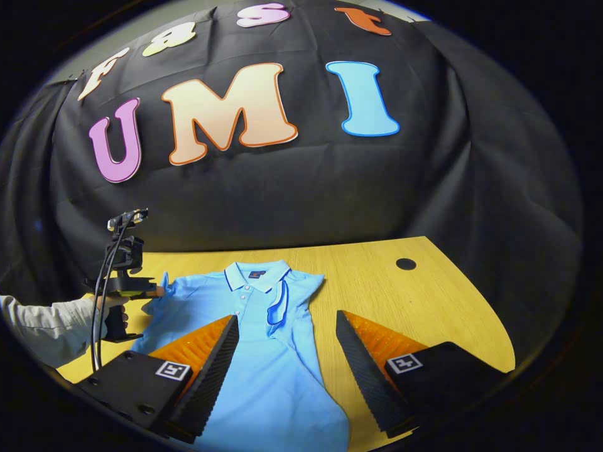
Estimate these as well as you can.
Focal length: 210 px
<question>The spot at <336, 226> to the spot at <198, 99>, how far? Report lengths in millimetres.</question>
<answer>579 millimetres</answer>
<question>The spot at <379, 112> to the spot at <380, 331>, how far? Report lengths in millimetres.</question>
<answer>580 millimetres</answer>
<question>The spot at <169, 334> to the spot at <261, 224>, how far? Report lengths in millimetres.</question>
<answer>415 millimetres</answer>
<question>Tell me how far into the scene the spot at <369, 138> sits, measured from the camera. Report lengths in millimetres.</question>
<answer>480 millimetres</answer>
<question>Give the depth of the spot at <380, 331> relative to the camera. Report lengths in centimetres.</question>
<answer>10.5 centimetres</answer>
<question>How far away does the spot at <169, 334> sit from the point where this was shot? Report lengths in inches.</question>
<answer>11.1 inches</answer>
